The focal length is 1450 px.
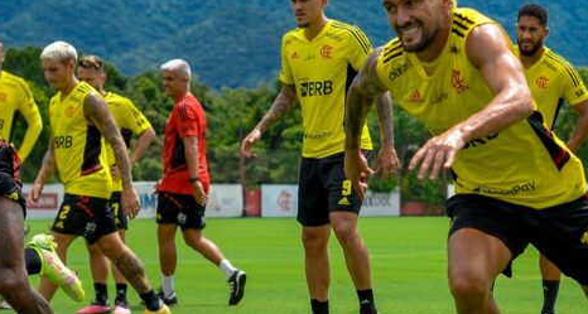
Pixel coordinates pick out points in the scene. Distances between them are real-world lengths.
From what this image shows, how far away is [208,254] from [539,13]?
573 cm

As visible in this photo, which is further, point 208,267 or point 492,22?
point 208,267

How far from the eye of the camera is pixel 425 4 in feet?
21.1

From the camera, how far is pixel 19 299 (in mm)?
7959

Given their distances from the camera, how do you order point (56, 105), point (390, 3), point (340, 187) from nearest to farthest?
point (390, 3), point (340, 187), point (56, 105)

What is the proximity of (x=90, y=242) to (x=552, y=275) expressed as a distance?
179 inches

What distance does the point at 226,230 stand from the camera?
143 ft

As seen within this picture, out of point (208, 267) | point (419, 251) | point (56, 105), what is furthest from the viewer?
point (419, 251)

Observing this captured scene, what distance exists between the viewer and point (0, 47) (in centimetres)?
1513

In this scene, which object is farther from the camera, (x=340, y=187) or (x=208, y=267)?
(x=208, y=267)

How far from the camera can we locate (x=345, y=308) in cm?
1483

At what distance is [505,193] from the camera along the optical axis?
6627mm

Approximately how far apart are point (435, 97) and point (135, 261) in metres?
6.76

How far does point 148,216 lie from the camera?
188ft

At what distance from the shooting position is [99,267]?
15.2 meters

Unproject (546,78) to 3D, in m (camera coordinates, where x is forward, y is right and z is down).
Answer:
(11.53, 2.01, -0.62)

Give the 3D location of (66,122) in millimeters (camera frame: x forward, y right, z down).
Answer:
(13997, -2194, -328)

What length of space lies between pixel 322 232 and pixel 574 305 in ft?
14.4

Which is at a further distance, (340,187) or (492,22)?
(340,187)

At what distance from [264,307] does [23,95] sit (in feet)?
11.3

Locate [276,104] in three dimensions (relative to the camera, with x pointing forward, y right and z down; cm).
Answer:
(1201, -14, -44)

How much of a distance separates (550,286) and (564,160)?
19.0 ft

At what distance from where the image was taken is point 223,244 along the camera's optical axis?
3365 centimetres
